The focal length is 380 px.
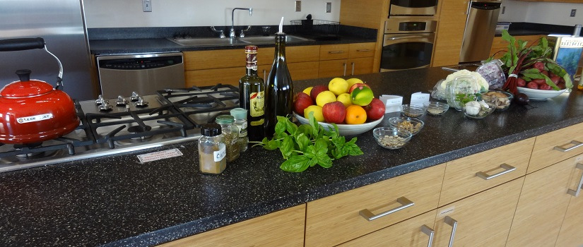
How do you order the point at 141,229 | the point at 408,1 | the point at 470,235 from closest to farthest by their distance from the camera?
the point at 141,229, the point at 470,235, the point at 408,1

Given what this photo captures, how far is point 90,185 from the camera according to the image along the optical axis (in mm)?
818

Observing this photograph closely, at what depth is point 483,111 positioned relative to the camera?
4.43 feet

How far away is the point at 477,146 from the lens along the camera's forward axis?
115 centimetres

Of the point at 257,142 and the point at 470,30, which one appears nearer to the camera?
the point at 257,142

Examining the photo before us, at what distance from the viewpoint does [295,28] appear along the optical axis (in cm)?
383

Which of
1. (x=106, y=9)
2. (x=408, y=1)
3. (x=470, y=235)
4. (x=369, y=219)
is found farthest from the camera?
(x=408, y=1)

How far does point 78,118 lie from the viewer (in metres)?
1.04

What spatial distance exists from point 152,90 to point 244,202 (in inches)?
86.5

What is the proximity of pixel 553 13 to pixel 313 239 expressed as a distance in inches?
226

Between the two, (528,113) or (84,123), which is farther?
(528,113)

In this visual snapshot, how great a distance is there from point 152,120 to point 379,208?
0.73 m

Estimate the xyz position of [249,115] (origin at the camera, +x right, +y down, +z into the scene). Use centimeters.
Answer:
(-12, -2, 105)

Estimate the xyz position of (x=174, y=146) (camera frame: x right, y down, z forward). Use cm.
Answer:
(-32, 6, 104)

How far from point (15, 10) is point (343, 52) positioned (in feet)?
8.00

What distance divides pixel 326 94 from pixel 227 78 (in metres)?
1.99

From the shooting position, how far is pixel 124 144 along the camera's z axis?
101cm

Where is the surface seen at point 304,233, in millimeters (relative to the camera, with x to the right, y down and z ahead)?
(32, 259, 893)

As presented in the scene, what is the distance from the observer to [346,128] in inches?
42.8

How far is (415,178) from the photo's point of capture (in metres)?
1.05

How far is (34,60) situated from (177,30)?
1188 mm

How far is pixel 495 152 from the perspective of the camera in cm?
122

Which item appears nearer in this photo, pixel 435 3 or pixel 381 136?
pixel 381 136
